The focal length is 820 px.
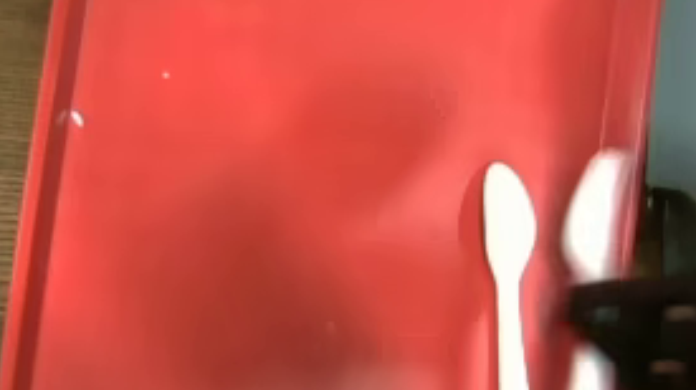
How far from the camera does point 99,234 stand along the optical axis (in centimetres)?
28.0

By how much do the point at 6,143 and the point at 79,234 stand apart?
0.040 metres

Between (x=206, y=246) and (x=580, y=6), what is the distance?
9.06 inches

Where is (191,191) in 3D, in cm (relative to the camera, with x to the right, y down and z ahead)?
(-5.9, -0.1, 30.1)

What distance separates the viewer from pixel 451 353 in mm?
377

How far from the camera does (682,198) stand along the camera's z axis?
45.0cm

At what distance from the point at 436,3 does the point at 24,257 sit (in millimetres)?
208

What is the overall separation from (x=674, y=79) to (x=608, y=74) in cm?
4.1

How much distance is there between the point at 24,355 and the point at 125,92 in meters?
0.098

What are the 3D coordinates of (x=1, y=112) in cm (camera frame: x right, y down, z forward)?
(-11.6, -2.8, 26.2)

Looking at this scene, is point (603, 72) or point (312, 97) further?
point (603, 72)

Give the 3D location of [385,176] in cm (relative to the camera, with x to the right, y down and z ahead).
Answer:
(1.5, -0.8, 35.4)

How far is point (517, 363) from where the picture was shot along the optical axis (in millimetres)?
392

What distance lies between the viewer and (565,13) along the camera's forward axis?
0.416 metres

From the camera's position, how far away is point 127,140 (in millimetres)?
286

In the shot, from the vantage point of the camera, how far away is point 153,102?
29.2 cm

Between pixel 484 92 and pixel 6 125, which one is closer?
pixel 6 125

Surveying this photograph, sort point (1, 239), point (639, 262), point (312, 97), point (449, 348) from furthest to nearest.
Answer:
1. point (639, 262)
2. point (449, 348)
3. point (312, 97)
4. point (1, 239)

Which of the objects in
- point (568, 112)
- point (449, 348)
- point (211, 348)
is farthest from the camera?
point (568, 112)

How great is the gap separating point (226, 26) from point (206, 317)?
0.110m

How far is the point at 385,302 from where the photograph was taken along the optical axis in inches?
13.98

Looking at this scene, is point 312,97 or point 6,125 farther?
point 312,97

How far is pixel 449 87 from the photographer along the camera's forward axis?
37.4 cm
